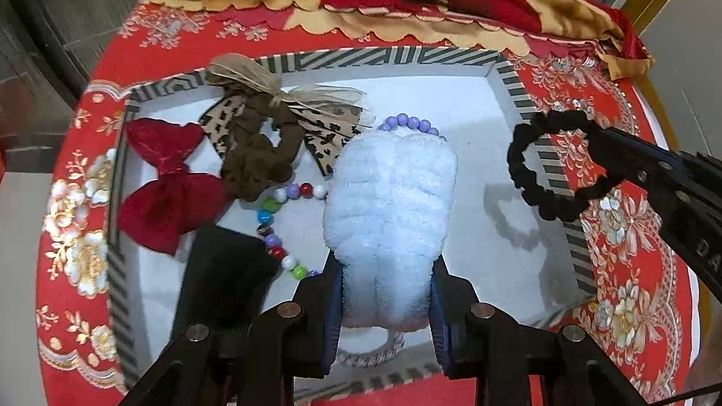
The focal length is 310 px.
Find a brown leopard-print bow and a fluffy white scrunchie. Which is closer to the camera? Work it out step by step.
Brown leopard-print bow: pixel (327, 126), depth ≈ 20.9 cm
Fluffy white scrunchie: pixel (391, 204), depth ≈ 10.5 cm
Compare the depths: 10.5 < 20.9
Closer to the camera: fluffy white scrunchie
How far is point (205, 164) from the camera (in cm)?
20.2
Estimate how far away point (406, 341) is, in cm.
18.0
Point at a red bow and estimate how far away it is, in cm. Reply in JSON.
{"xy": [163, 185], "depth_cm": 16.6}
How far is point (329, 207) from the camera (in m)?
0.111
